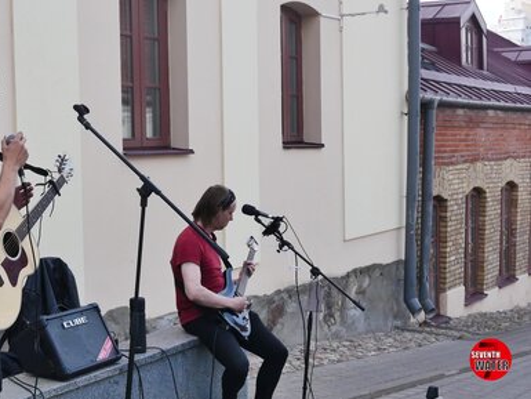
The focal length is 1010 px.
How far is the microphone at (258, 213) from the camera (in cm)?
564.1
